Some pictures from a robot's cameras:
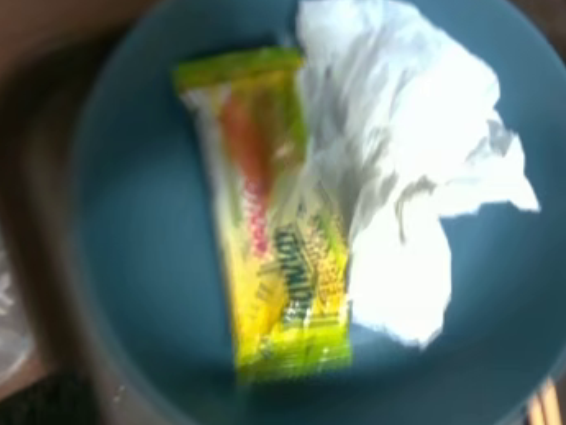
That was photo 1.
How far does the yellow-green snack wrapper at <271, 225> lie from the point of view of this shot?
It's 21.6 cm away.
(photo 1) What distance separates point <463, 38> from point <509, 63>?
Roughly 2.2 cm in a straight line.
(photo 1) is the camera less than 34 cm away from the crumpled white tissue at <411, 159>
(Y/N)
Y
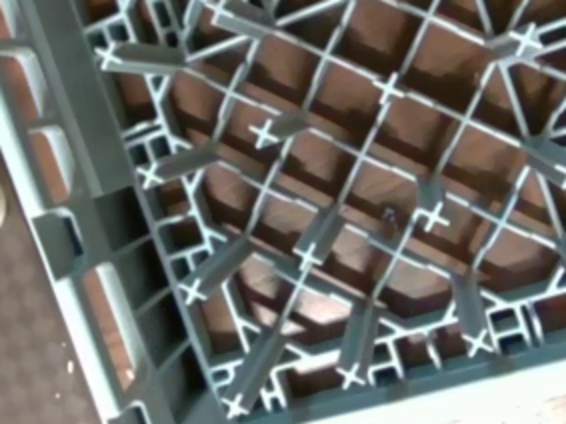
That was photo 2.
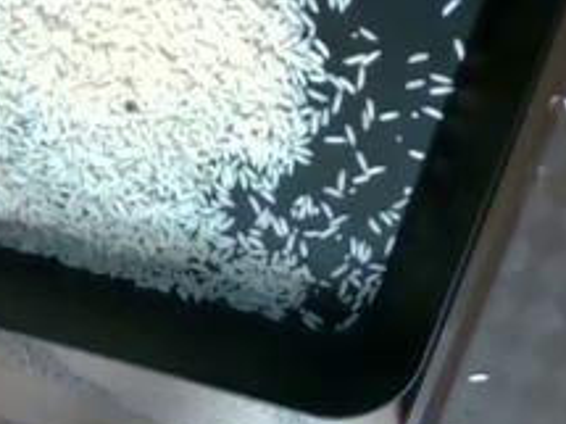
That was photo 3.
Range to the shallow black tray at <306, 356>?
About 27.7 cm.
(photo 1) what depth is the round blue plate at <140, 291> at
Roughly 21.1 cm from the viewpoint.
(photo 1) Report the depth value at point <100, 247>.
It's roughly 19.9 cm from the lens.
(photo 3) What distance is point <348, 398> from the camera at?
Its depth is about 25.5 cm.
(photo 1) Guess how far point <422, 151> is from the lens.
About 21.0 cm.
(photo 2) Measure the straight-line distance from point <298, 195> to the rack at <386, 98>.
Around 6.8 cm.
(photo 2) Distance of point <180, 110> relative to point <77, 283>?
Around 11.6 cm, point to point.
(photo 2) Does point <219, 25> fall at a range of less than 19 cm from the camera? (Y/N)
N
